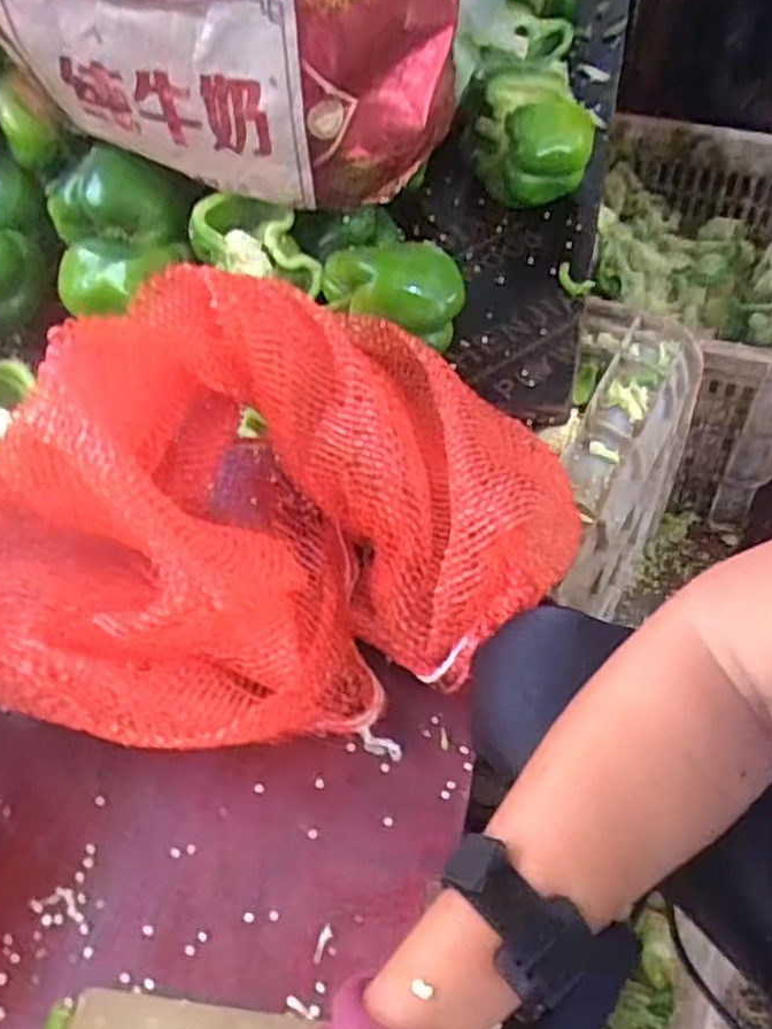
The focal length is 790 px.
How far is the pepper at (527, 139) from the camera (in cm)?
69.0
